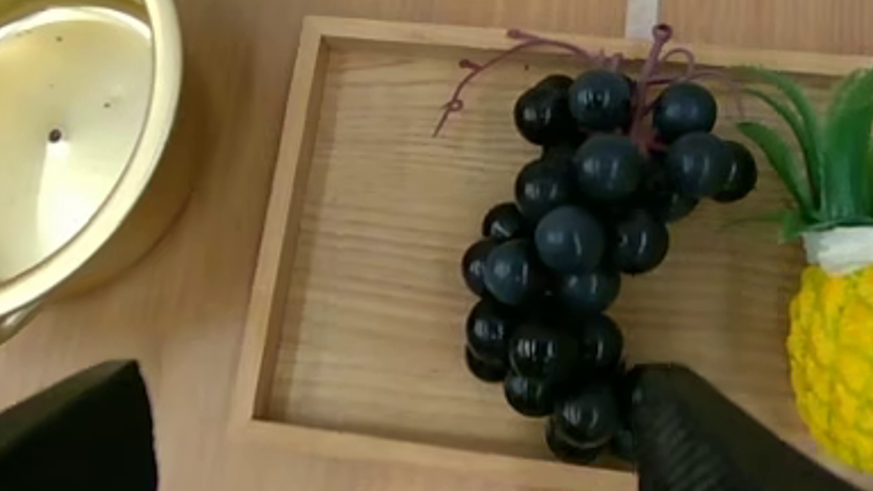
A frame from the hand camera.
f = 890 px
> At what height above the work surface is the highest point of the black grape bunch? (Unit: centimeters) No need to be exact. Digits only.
7
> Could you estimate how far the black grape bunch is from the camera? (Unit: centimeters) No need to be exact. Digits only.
27
